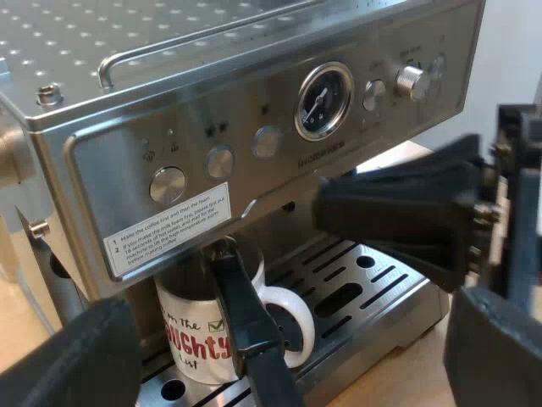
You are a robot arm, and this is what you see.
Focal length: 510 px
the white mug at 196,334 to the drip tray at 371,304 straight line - 17.6 cm
